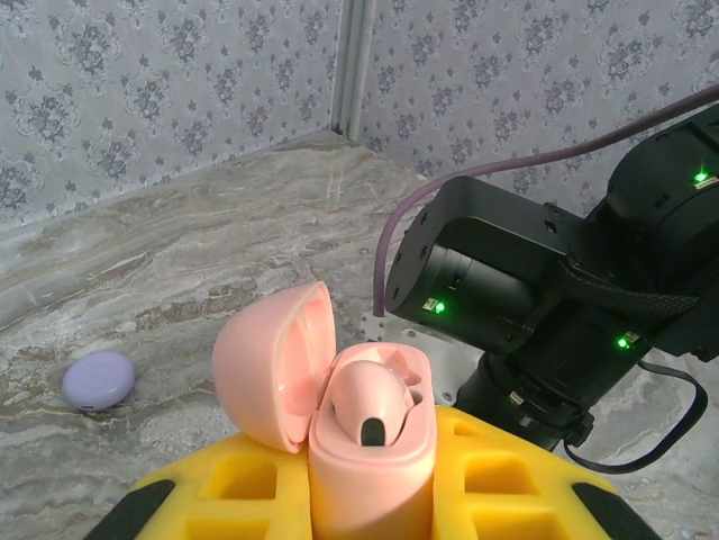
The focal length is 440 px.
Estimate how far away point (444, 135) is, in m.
0.752
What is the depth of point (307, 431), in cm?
7.0
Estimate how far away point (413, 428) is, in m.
0.069
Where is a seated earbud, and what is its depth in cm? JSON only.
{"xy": [369, 395], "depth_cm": 6.7}
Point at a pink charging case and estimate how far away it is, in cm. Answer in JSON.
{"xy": [376, 450], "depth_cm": 6.3}
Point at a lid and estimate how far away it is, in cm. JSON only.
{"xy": [270, 360], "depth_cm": 6.3}
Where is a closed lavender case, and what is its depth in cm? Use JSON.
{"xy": [100, 379], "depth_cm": 33.6}
